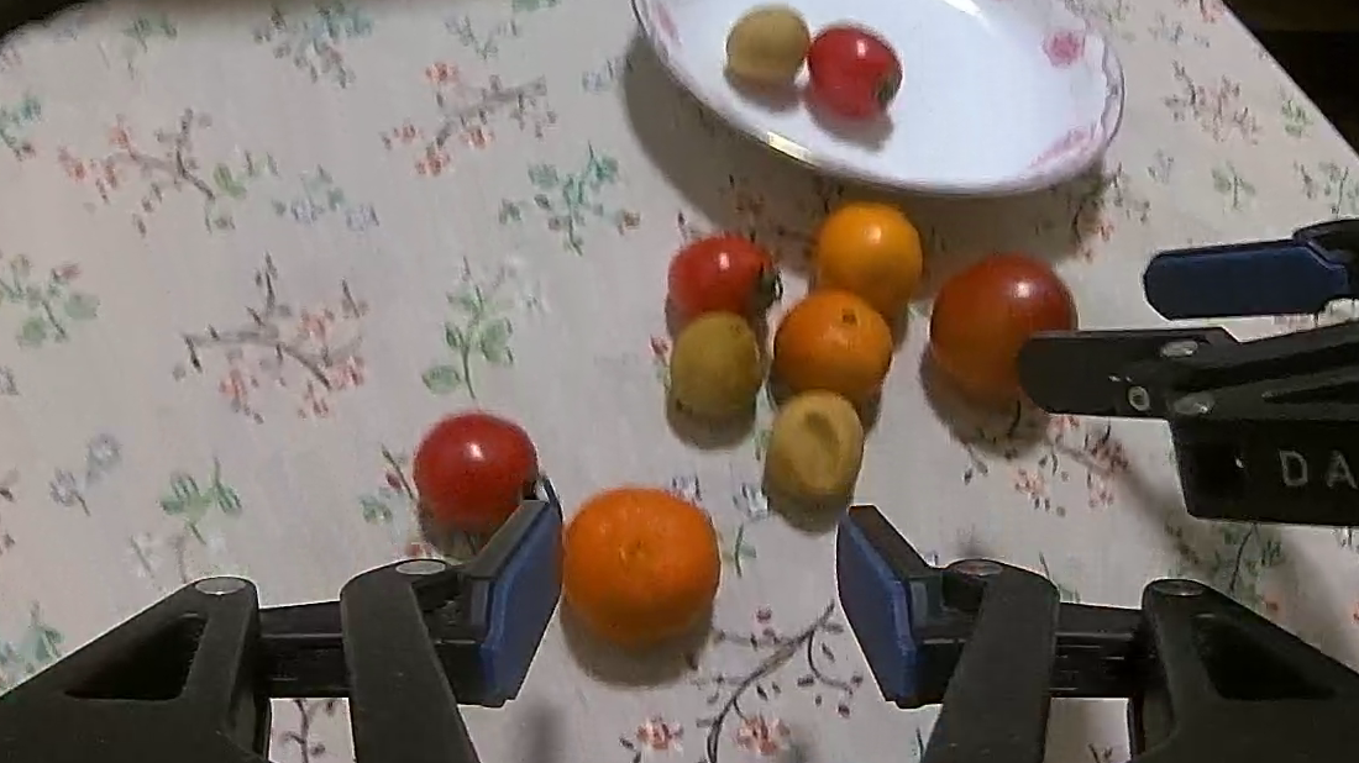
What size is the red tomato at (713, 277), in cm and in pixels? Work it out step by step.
Actual size: about 2.9 cm
Edges: (669, 281), (777, 272)
Size in the image = sqrt((777 - 669)^2 + (281 - 272)^2) = 108 px
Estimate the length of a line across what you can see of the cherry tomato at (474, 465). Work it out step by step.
Actual size: about 2.7 cm
Edges: (446, 523), (498, 418)
Size in the image = sqrt((498 - 446)^2 + (523 - 418)^2) = 117 px
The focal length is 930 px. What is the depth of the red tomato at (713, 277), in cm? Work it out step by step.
Depth = focal length * actual size / size in the image = 930 * 2.9 / 108 = 25.0 cm
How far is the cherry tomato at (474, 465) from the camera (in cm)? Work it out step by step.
Depth = focal length * actual size / size in the image = 930 * 2.7 / 117 = 21.5 cm
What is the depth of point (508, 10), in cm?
33.5
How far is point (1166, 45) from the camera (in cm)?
38.9
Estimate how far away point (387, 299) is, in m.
0.251
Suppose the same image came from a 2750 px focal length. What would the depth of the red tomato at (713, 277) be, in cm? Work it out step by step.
Depth = focal length * actual size / size in the image = 2750 * 2.9 / 108 = 73.8 cm
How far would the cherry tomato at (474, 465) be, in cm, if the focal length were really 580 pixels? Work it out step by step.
Depth = focal length * actual size / size in the image = 580 * 2.7 / 117 = 13.4 cm
